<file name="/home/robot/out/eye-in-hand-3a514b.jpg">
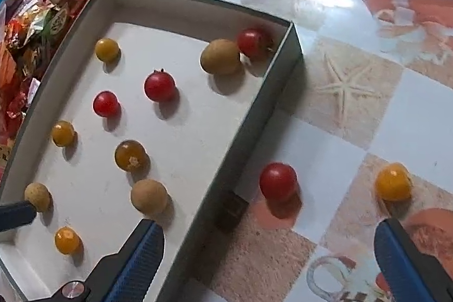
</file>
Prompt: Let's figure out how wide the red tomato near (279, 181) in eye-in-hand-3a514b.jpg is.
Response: 2.2 cm

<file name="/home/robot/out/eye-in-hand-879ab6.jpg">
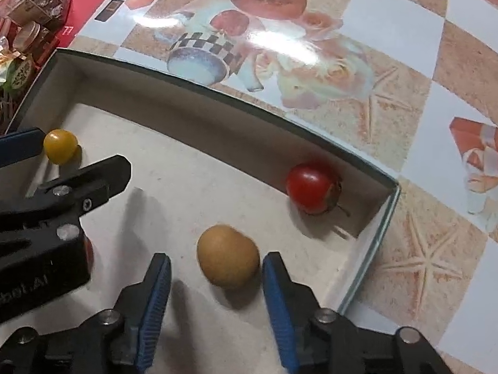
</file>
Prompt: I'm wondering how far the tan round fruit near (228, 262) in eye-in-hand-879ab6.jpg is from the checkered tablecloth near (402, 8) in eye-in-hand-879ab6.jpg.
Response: 19.3 cm

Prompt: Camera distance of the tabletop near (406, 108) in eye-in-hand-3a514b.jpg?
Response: 19.0 cm

